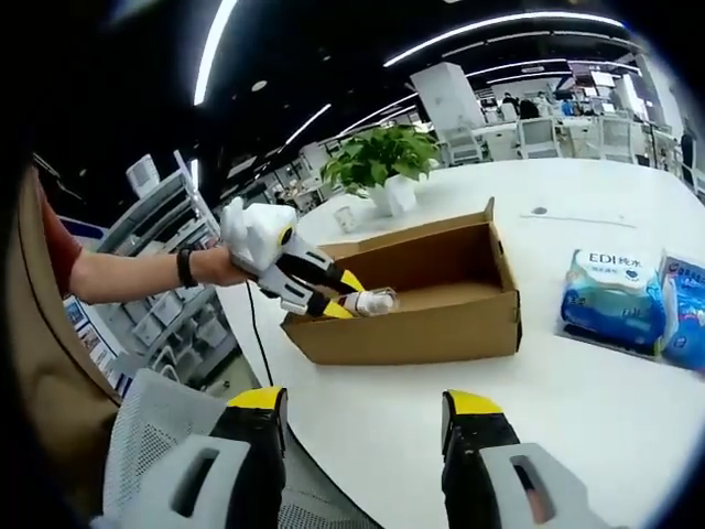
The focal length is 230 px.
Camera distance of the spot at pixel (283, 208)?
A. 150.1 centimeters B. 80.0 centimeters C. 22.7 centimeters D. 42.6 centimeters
C
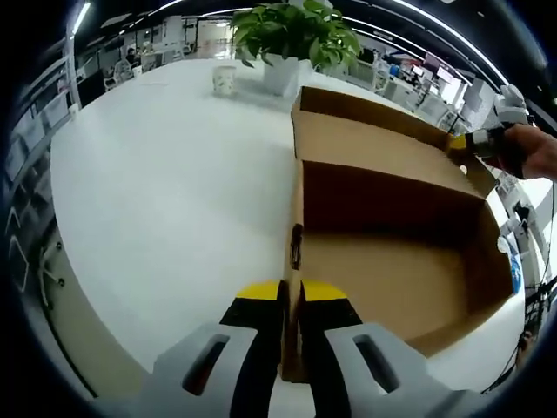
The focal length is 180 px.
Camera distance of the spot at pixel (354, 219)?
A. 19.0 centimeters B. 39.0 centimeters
A
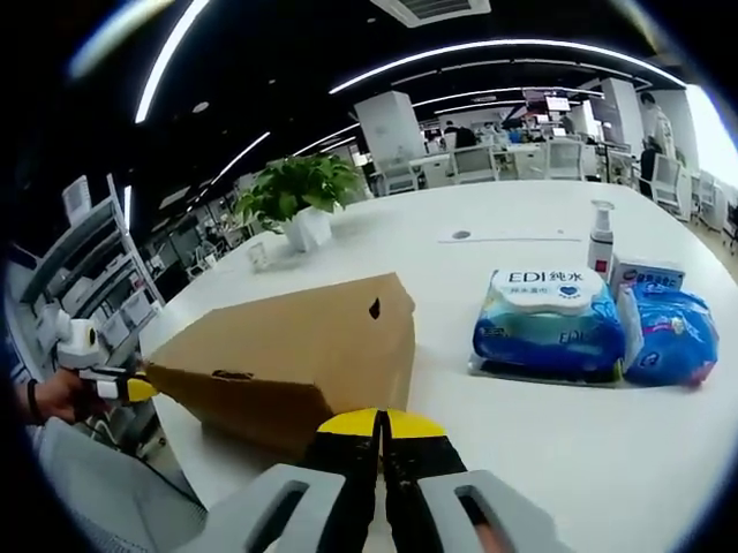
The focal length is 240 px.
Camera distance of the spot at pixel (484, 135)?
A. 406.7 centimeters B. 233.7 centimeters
A
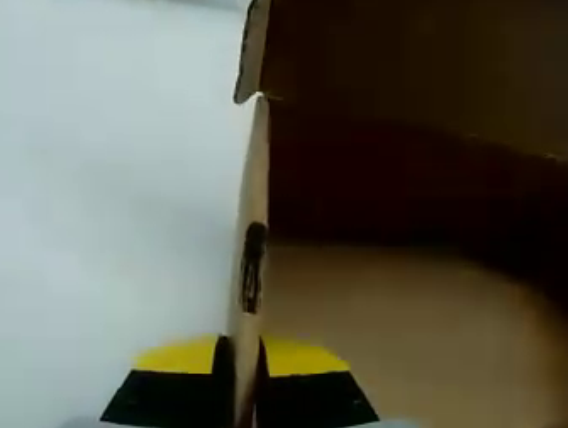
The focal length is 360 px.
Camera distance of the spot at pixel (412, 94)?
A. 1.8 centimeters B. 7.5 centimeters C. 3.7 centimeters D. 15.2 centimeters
D
